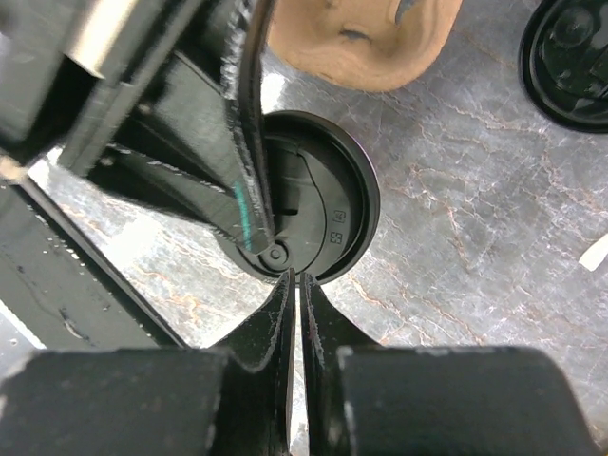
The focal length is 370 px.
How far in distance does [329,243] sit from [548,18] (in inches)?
6.79

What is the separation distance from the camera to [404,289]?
0.281m

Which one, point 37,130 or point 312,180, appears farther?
point 312,180

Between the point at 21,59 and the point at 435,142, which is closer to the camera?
the point at 21,59

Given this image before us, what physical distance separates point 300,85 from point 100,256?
0.784 ft

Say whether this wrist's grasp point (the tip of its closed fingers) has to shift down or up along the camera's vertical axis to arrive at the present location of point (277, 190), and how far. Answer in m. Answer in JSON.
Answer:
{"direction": "up", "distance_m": 0.038}

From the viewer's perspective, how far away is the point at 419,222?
0.264 metres

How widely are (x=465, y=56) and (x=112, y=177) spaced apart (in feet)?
0.698

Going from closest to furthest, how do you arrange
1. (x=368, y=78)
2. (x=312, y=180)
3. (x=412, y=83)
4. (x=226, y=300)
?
1. (x=312, y=180)
2. (x=368, y=78)
3. (x=412, y=83)
4. (x=226, y=300)

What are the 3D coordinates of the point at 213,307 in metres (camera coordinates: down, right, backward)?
(0.069, -0.078, -0.327)

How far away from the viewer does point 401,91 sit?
9.53 inches

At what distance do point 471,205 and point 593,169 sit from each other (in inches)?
2.88

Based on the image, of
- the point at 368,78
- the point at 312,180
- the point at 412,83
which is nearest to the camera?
the point at 312,180

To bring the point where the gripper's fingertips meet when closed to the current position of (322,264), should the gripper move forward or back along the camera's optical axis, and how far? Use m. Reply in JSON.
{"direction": "forward", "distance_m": 0.024}

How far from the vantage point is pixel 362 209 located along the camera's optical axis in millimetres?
173

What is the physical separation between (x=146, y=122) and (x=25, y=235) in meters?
0.314

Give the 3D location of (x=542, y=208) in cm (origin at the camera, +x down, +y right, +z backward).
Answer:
(-1.3, 15.9, -24.3)

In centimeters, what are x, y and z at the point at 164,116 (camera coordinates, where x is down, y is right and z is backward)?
(-3.7, -4.6, -12.3)

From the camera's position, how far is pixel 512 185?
243 mm

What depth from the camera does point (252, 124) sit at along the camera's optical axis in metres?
0.127

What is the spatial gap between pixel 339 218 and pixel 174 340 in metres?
0.258

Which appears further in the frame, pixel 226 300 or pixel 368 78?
pixel 226 300

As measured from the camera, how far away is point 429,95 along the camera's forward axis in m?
0.239

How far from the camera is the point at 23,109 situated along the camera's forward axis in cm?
9.7

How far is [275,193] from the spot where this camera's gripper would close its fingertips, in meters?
0.042

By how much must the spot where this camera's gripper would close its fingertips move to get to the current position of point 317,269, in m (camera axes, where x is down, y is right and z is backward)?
(-0.002, 0.009, -0.026)

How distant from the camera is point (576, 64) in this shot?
0.690 ft
